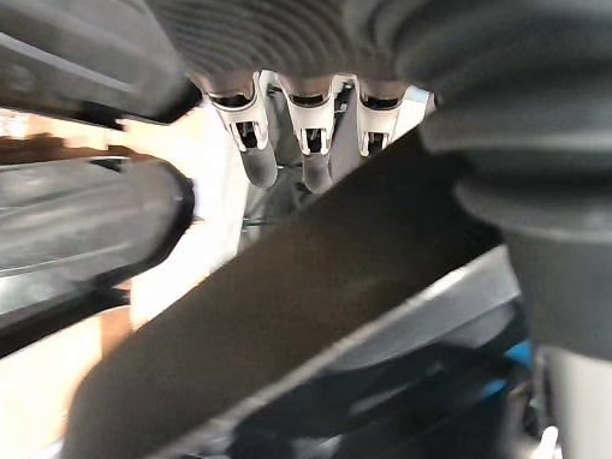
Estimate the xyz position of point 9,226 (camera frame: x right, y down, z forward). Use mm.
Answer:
(-210, -1, 280)

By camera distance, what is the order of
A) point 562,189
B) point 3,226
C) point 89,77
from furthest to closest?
point 89,77 → point 3,226 → point 562,189

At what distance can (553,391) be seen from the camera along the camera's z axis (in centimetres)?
6.4

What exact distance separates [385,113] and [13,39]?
0.270m

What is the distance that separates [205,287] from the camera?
97 millimetres

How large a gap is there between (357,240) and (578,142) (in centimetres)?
4.7

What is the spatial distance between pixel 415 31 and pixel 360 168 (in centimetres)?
4.1

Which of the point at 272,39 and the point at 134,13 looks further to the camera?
the point at 134,13

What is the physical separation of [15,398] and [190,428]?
36.4 centimetres

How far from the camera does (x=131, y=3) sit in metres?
0.323

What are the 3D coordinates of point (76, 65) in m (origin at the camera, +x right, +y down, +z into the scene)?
(-0.178, -0.127, 0.308)

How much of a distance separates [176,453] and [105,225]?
0.327 metres

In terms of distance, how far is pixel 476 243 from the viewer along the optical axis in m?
0.076

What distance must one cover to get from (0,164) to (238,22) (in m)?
0.278

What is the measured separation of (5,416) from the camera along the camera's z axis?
0.339 m

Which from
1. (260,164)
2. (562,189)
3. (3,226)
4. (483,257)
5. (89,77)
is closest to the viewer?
(562,189)

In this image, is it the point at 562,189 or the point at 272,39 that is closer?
the point at 562,189

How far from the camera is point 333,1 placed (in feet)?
0.203

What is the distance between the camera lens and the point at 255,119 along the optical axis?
0.473 ft

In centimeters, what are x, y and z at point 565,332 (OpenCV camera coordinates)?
(4.4, 1.7, 5.7)

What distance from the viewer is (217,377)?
0.083 m

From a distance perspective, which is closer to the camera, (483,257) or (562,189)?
(562,189)

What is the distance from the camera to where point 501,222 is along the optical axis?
0.194 ft
